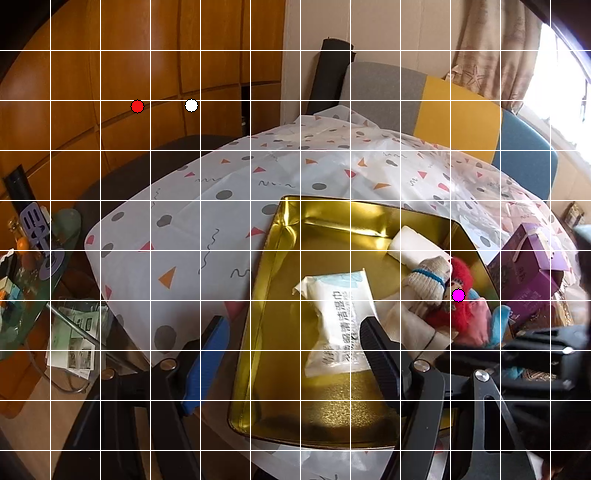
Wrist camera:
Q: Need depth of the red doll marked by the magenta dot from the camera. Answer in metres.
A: 0.183 meters.
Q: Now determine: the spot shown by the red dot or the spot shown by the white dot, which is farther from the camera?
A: The spot shown by the white dot.
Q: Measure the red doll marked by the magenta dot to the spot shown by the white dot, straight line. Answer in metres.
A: 1.096 meters.
